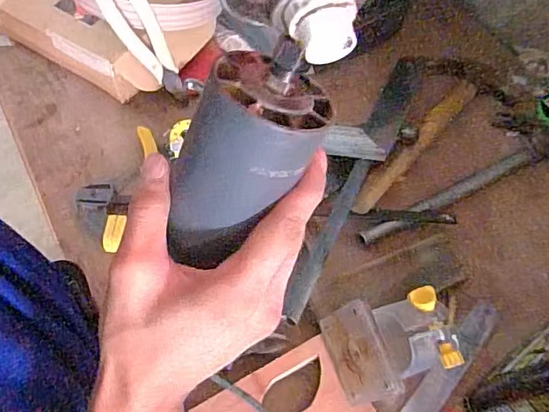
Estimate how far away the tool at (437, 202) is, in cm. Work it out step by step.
Edges: (360, 242), (534, 152)
Actual span across the line of sight ≈ 24.9 cm
Span in pixels = √((534 - 360)² + (242 - 152)²) = 196 px
Focal length ≈ 500 px
Distance = focal length · actual span / span in pixels = 500 · 24.9 / 196 = 63.5 cm
